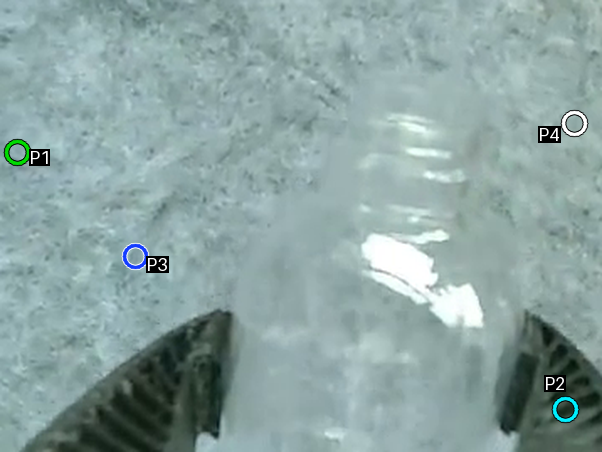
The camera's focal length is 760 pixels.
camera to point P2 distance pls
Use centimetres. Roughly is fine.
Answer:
10
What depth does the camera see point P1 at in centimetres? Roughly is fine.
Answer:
19
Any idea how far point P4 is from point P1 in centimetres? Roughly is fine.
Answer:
15
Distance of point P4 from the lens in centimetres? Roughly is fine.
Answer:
21
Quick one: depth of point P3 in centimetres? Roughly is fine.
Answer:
19
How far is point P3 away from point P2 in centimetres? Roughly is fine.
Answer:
12
